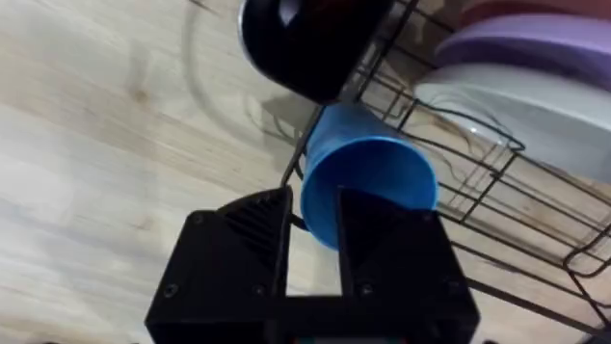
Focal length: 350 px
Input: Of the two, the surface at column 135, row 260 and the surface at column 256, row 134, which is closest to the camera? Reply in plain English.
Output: Pretty sure it's the surface at column 256, row 134.
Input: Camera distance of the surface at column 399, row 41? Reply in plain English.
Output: It's 27.6 centimetres away.
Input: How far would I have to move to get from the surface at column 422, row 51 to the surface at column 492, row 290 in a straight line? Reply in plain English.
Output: approx 20.2 centimetres
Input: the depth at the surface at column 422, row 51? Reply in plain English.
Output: Maybe 28.0 centimetres.
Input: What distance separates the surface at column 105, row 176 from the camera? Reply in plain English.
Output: 31.4 centimetres.
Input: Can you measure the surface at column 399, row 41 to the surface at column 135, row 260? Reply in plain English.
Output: Just about 32.4 centimetres.
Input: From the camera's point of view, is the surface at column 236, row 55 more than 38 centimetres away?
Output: No.
